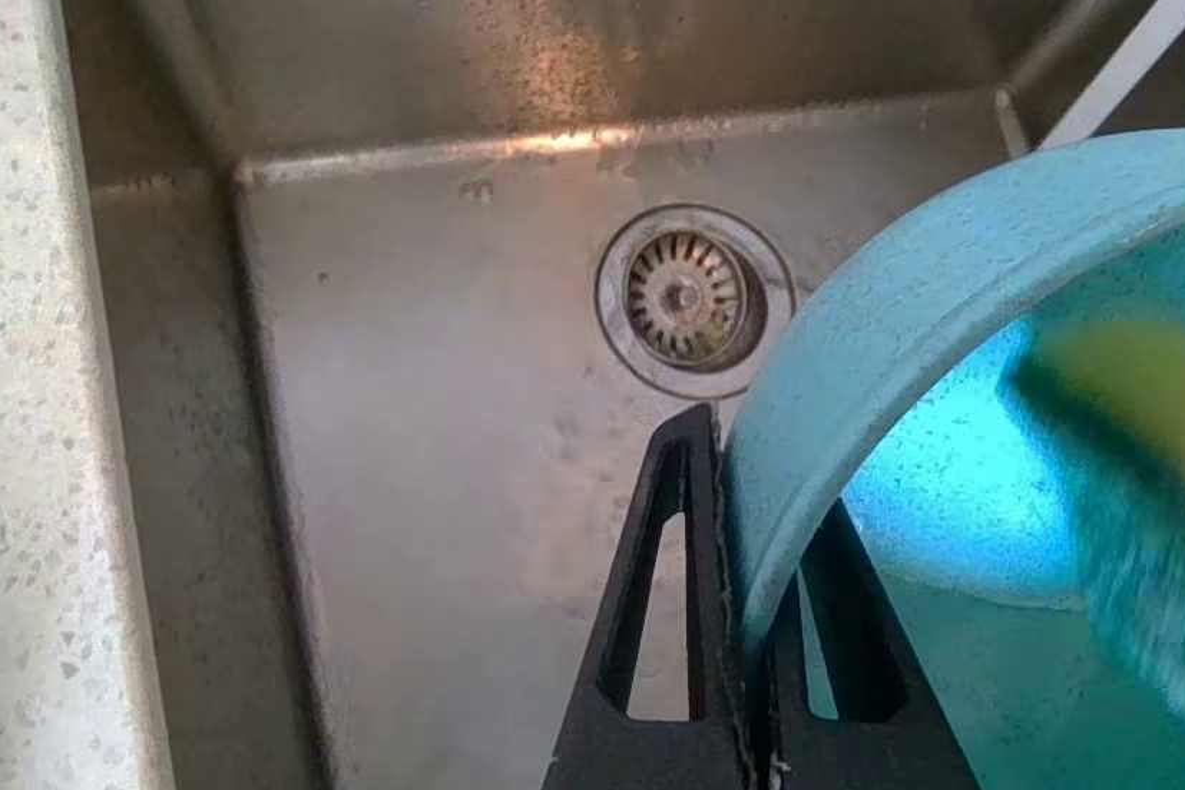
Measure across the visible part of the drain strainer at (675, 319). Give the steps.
Actual size ≈ 10.0 cm
Edge pixels: (640, 376), (739, 219)
Size in the image = √((739 - 640)² + (376 - 219)²) = 186 px
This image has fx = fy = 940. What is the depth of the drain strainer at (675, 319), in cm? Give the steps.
Depth = focal length · actual size / size in the image = 940 · 10.0 / 186 = 50.5 cm
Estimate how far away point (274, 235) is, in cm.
44.4
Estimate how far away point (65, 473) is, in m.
0.233
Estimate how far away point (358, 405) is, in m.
0.457
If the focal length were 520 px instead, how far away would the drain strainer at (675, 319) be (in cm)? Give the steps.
Depth = focal length · actual size / size in the image = 520 · 10.0 / 186 = 28.0 cm
